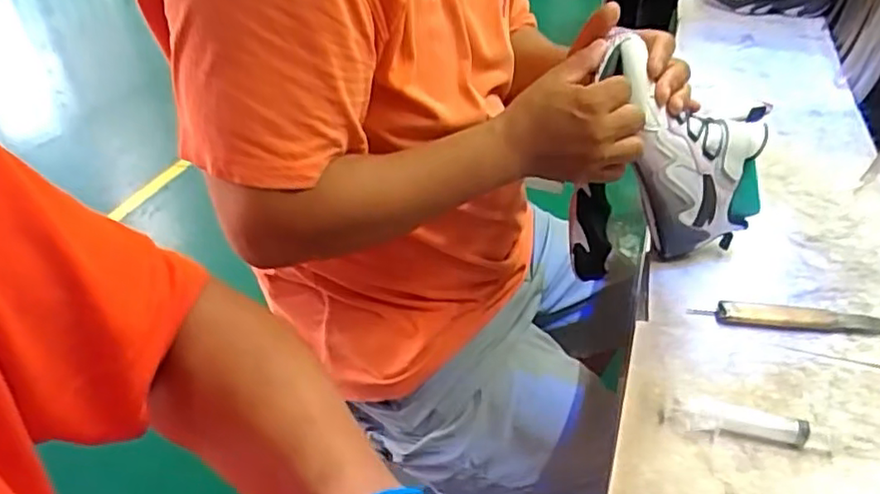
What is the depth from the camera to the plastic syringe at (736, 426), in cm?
54.1
